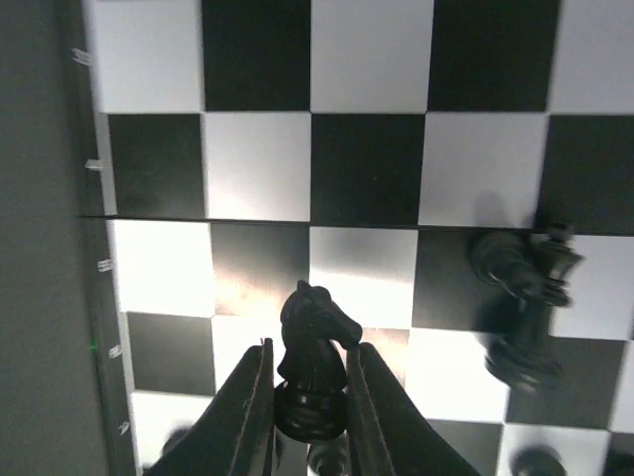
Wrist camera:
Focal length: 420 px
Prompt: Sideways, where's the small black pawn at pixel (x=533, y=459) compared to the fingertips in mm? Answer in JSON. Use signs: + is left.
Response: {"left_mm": -72}

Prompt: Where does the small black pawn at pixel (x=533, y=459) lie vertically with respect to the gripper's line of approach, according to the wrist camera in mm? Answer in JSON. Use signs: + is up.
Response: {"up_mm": -53}

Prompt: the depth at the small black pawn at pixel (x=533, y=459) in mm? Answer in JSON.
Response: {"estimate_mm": 130}

